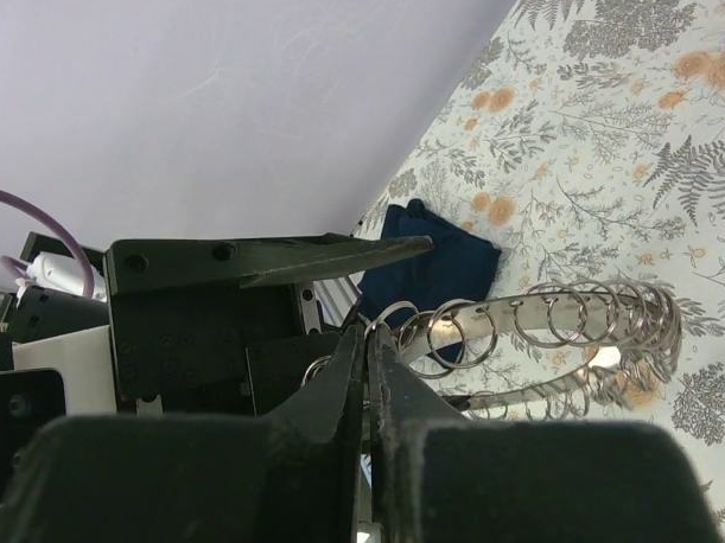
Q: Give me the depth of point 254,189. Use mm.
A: 789 mm from the camera.
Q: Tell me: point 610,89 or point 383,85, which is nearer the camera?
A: It looks like point 610,89 is nearer.
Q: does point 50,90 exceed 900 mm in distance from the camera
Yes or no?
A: no
